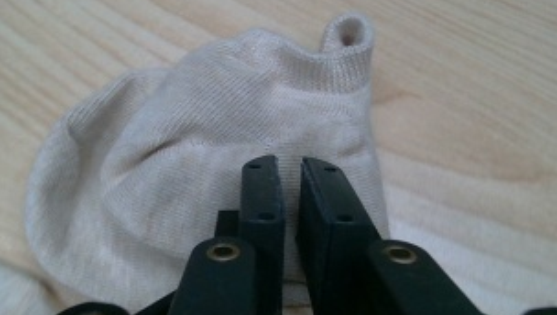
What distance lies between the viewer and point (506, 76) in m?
0.148

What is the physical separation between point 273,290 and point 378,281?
19 millimetres

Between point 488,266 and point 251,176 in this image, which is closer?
point 251,176

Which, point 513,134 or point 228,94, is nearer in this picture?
point 228,94

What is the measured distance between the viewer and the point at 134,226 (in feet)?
0.292

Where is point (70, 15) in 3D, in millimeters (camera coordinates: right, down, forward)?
(-77, -52, 145)

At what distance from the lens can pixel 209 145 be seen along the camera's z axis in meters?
0.098

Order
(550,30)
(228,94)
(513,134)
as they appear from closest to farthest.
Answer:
(228,94) → (513,134) → (550,30)

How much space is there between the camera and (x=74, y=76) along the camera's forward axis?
0.132 meters

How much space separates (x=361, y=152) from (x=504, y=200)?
0.180 feet

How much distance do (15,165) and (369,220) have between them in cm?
10.5

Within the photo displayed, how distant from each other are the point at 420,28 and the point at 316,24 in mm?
40

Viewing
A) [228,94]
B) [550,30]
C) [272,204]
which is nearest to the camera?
[272,204]

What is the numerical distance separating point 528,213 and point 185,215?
102mm

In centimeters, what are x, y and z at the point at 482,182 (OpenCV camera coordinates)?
(6.3, 0.8, 12.6)

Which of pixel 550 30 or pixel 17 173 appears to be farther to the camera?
pixel 550 30

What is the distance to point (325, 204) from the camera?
77mm

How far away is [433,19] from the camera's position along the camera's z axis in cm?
15.9

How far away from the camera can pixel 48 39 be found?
139mm

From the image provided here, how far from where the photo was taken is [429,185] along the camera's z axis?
12.4 cm

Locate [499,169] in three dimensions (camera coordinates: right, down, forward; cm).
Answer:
(6.9, 0.4, 12.9)

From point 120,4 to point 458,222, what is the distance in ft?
0.458

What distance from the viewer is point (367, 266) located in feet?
0.222
